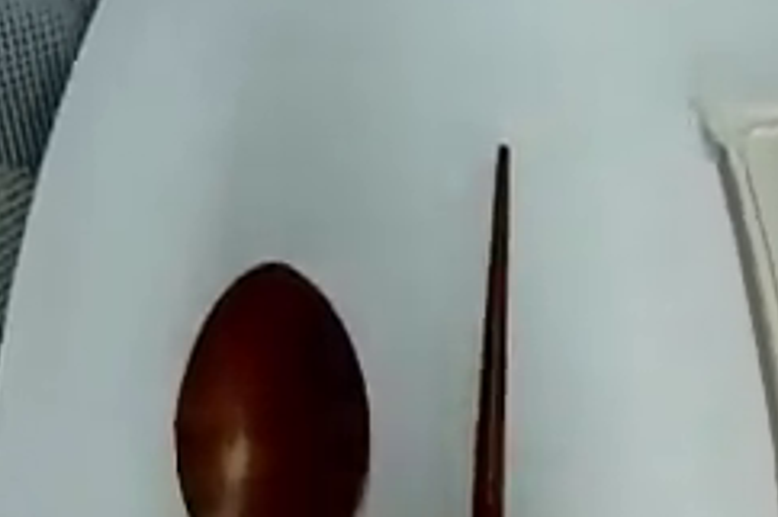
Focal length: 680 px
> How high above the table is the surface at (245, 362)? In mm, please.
Its height is 16 millimeters.
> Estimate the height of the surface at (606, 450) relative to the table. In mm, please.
Its height is 0 millimeters.
